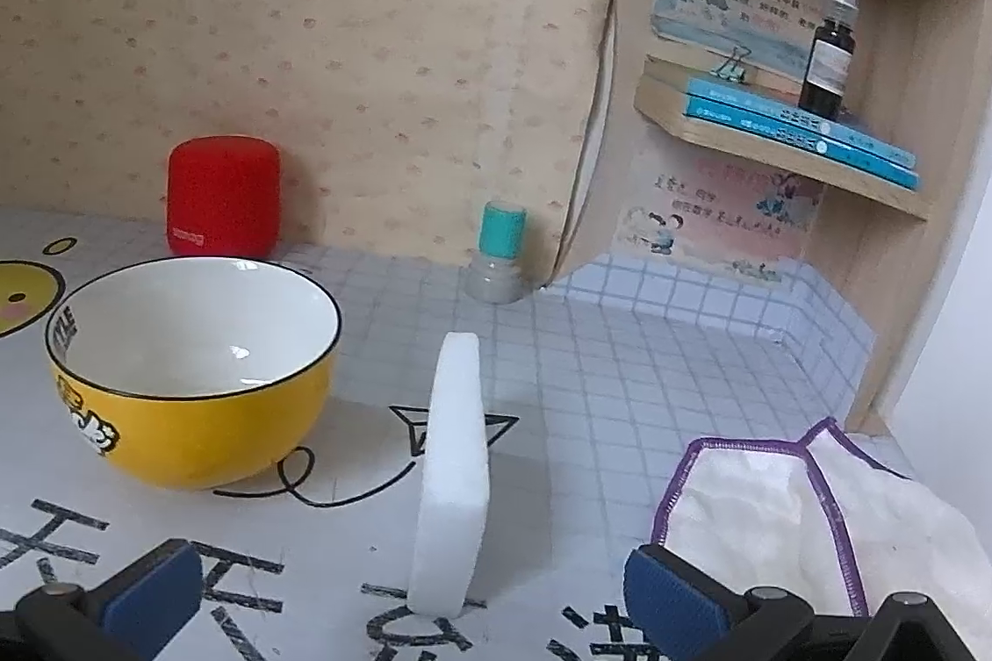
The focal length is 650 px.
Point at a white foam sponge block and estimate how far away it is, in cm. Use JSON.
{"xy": [456, 444], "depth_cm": 19.8}
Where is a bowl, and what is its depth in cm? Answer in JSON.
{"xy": [193, 369], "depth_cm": 27.4}
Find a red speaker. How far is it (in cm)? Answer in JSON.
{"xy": [222, 183], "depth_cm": 37.9}
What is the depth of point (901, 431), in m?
0.337
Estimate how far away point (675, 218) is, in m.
0.396
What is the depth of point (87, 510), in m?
0.227
